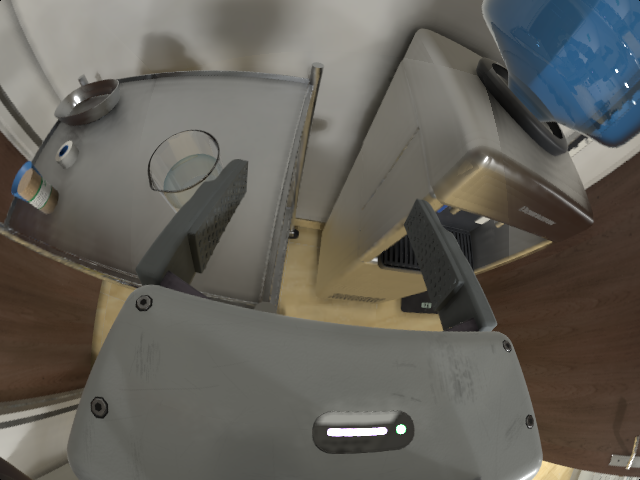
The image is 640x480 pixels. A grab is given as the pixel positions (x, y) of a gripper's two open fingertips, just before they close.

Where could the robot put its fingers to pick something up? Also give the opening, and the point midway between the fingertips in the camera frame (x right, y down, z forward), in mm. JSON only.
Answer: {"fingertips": [[58, 170], [80, 143]], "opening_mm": 66, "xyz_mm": [-454, -150, 245]}

